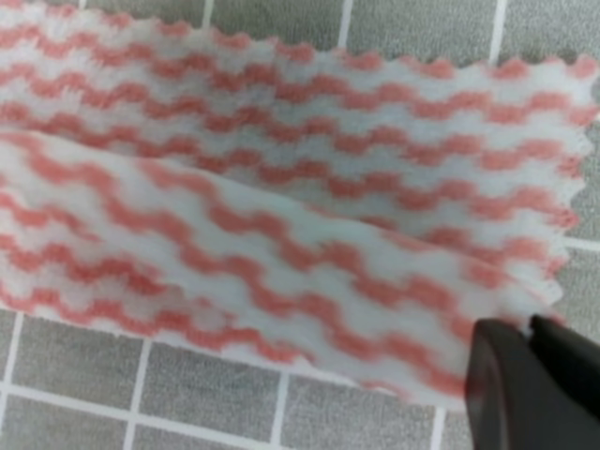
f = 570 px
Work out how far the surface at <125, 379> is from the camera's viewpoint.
0.187 m

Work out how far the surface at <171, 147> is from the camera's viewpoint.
0.191 m

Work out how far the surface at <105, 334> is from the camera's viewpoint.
0.190 m

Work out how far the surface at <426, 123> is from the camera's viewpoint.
0.177 m

